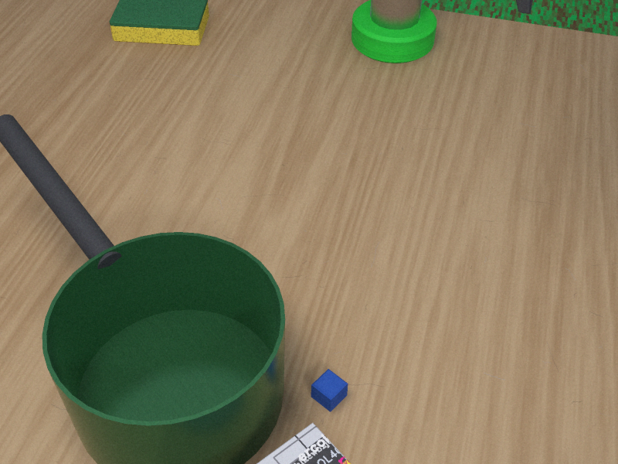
Which sits closer to the camera, the block near column 329, row 390 or the sponge near column 160, row 22, in this frame?
Answer:
block
Which sits closer to the camera, the pot near column 159, row 337 or the point at column 520, row 57, in this frame?
Answer:
pot near column 159, row 337
Which sits closer to the camera, the point at column 400, row 49 or the point at column 161, row 428, in this frame?
Answer:
point at column 161, row 428
Which sits closer to the camera, the point at column 436, row 2 or the point at column 86, row 342, in this frame?
Answer:
point at column 86, row 342
Which sits closer to the camera, the point at column 9, row 332 or the point at column 15, row 53, in this frame?
Answer:
point at column 9, row 332
What distance is there between the sponge near column 160, row 22 and the pot near column 159, row 337? Give it in cm.
Answer:
45.2
For the log: distance between the block near column 329, row 390 and the point at column 400, row 49? Give it in cm.
Answer:
47.2
